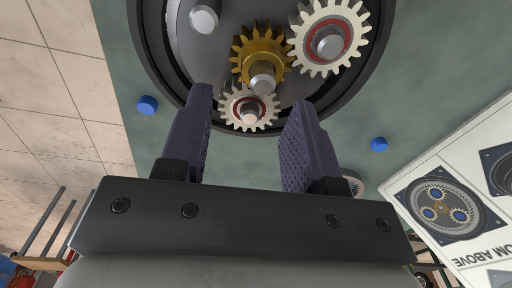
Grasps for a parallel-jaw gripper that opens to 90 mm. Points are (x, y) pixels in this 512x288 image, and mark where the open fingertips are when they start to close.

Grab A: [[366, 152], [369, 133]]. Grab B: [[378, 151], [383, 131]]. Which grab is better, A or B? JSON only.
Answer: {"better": "B", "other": "slips"}

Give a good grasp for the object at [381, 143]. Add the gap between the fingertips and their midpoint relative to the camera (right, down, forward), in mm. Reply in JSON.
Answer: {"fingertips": [[362, 148], [395, 135]], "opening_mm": 41, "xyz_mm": [157, -2, 280]}

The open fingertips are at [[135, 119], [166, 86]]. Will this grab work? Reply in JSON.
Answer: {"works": true}

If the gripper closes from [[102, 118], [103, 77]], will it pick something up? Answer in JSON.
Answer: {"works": false, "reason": "misses"}

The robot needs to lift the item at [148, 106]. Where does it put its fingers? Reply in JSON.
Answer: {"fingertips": [[128, 93], [168, 111]]}

